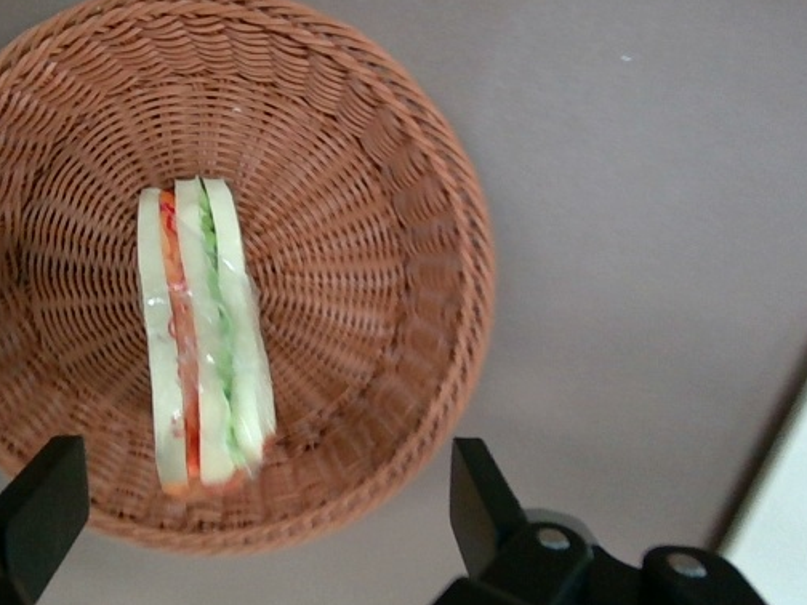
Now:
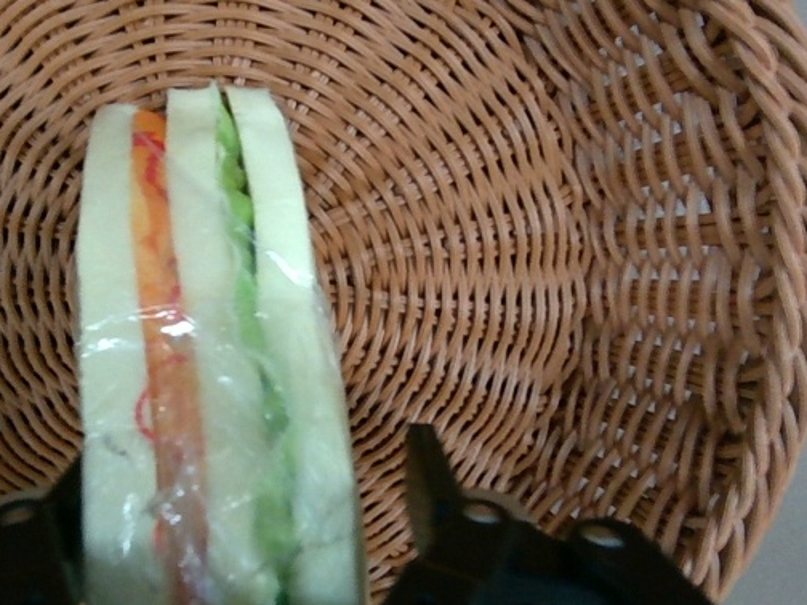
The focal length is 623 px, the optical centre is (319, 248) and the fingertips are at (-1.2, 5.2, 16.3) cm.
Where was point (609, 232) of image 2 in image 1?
[410, 241]
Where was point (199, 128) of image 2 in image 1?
[190, 201]
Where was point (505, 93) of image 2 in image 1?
[351, 169]
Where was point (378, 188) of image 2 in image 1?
[284, 223]
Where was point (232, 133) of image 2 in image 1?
[206, 203]
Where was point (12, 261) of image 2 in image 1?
[100, 266]
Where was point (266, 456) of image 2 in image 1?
[220, 345]
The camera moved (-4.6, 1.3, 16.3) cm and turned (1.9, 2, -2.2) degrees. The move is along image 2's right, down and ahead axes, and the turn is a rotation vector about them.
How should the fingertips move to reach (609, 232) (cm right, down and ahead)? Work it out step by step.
Same point in image 1: (410, 241)
Lens distortion: small
Without the rotation = (410, 241) rotated by (-1.9, -2, 2.2) degrees = (388, 265)
Disparity in x = 388 - 609 = -221 px
Pixels from centre = 388 - 319 = 69 px
Depth = (focal length × move right - pixels from centre × move ahead) / disparity = (623 × (-4.6) - 69 × 16.3) / (-221) = (-2865.8 - 1124.7) / (-221) = -3990.5 / (-221) = 18.1 cm
Right of the camera = (x - centre x) × depth / focal length = (609 - 319) × 18.1 / 623 = 8.4 cm
Down from the camera = (y - centre y) × depth / focal length = (232 - 248) × 18.1 / 623 = -0.5 cm
From the fingertips = (right, down, depth) - fingertips = (8.4, -0.5, 18.1) - (-1.2, 5.2, 16.3) = (9.6, -5.7, 1.8) cm
Between the fingers? no
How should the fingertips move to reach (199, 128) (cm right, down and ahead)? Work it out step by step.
Same point in image 1: (190, 201)
Lens distortion: small
Without the rotation = (190, 201) rotated by (-1.9, -2, 2.2) degrees = (169, 216)
Disparity in y = 216 - 128 = 88 px
Pixels from centre = 216 - 248 = -32 px
Depth = (focal length × move down - pixels from centre × move ahead) / disparity = (623 × 1.3 - (-32) × 16.3) / 88 = (809.9 - (-521.6)) / 88 = 1331.5 / 88 = 15.1 cm
Right of the camera = (x - centre x) × depth / focal length = (199 - 319) × 15.1 / 623 = -2.9 cm
Down from the camera = (y - centre y) × depth / focal length = (128 - 248) × 15.1 / 623 = -2.9 cm
From the fingertips = (right, down, depth) - fingertips = (-2.9, -2.9, 15.1) - (-1.2, 5.2, 16.3) = (-1.7, -8.1, -1.2) cm
Between the fingers? no
